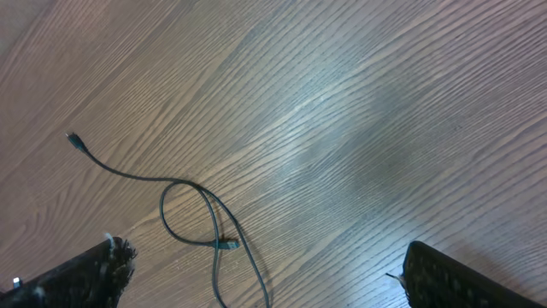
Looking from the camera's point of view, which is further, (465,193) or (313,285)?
(313,285)

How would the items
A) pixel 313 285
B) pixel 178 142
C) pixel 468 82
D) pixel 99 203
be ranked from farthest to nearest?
pixel 99 203, pixel 178 142, pixel 313 285, pixel 468 82

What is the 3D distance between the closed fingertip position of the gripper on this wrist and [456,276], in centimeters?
5.4

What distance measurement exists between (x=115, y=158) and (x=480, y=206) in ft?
1.667

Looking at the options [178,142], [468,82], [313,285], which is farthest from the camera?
[178,142]

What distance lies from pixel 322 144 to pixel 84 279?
0.313 metres

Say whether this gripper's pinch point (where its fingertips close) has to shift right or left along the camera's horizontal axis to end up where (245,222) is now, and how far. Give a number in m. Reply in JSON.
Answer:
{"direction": "left", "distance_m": 0.036}

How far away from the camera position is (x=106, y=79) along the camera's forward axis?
16.96 inches

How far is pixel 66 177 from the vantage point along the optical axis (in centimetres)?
46.5

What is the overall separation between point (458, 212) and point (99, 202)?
1.707ft

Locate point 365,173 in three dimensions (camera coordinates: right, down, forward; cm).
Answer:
(11.9, 2.6, 34.9)

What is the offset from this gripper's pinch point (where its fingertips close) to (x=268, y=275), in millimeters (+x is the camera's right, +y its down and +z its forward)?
(-3, 138, 297)

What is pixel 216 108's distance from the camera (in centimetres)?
39.0

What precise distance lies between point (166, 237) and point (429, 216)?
0.370 metres

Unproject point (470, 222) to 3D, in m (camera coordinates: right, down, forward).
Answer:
(0.236, 0.082, 0.325)

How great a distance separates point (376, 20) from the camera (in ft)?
1.089

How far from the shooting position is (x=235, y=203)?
0.395 metres

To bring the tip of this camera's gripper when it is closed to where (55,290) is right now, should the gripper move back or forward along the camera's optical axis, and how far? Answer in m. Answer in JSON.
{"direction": "back", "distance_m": 0.031}

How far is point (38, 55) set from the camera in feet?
1.508

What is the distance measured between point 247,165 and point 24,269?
479mm

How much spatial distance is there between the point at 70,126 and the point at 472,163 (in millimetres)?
584

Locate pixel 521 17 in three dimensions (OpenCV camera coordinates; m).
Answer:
(0.271, -0.146, 0.298)

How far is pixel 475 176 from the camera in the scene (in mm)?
320

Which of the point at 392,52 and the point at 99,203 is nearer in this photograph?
the point at 392,52

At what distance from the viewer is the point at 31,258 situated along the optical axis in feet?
1.638

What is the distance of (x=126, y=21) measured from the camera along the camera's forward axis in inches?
16.32

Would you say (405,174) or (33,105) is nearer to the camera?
(405,174)
